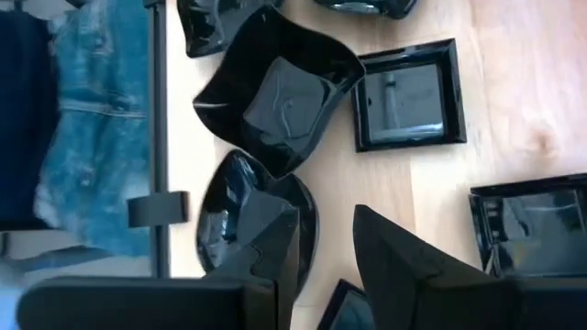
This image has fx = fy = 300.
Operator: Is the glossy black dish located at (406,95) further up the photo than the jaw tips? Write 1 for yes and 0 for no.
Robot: 1
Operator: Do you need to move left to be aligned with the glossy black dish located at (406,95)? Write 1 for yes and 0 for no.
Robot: 0
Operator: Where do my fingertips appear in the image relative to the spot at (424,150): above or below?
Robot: below
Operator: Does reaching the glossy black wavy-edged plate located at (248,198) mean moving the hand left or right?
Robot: left
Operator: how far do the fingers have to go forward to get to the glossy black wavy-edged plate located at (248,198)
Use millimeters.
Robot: 94 mm
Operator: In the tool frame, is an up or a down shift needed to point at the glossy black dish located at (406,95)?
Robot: up
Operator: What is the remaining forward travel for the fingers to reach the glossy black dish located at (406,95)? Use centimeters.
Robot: 9.9 cm
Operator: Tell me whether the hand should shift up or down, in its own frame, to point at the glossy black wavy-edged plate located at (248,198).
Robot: down
